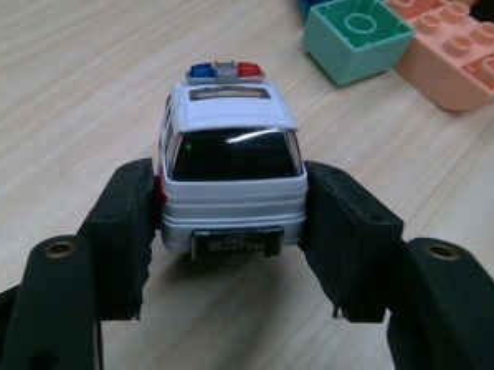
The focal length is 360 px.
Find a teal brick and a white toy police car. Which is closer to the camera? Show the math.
Teal brick: at (357, 37), depth ≈ 15.0 cm
White toy police car: at (228, 167), depth ≈ 8.2 cm
Comparison: 8.2 < 15.0
Closer: white toy police car
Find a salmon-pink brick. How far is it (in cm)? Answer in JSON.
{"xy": [465, 52], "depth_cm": 14.3}
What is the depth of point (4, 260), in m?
0.122
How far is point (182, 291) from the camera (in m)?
0.115
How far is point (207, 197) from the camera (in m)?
0.082
